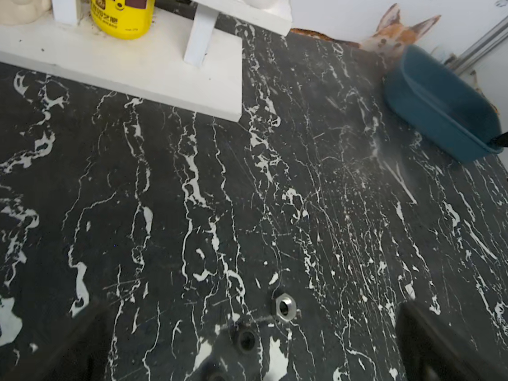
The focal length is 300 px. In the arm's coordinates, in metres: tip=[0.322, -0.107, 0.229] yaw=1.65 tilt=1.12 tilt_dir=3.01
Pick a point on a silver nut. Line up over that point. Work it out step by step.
Silver nut: pixel (285, 304)
Spot straight below the gripper: (152, 352)
Gap right in the image: about 0.128 m
Gap up in the image: about 0.042 m
Image right, in the arm's axes = (cos(yaw), sin(yaw)) = (cos(1.65), sin(1.65)) = (-0.079, 0.997)
Image up, in the arm's axes = (-sin(yaw), cos(yaw)) = (-0.997, -0.079)
Move = gap right * image right + gap up * image up = 0.128 * (-0.079, 0.997) + 0.042 * (-0.997, -0.079) = (-0.052, 0.124) m
New position = tip + move = (0.322, -0.107) + (-0.052, 0.124) = (0.270, 0.017) m
Length of the move = sqrt((-0.052)^2 + 0.124^2) = 0.134 m
Already lined up (within 0.02 m)? 0.134 >= 0.02, so no
